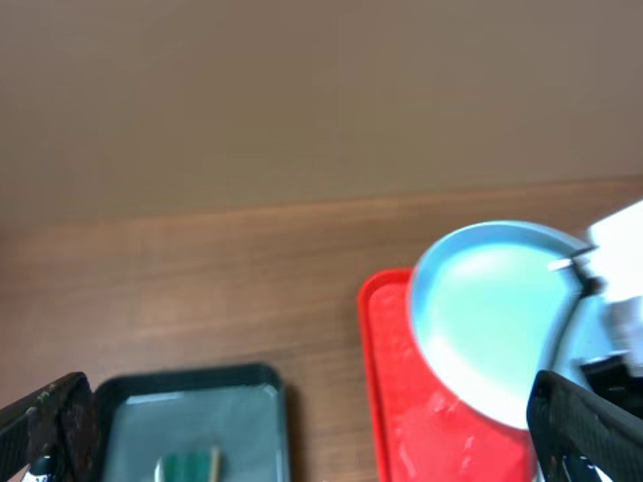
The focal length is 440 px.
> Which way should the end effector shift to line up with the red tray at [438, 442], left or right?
Right
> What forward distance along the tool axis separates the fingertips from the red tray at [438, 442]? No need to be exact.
About 22 cm
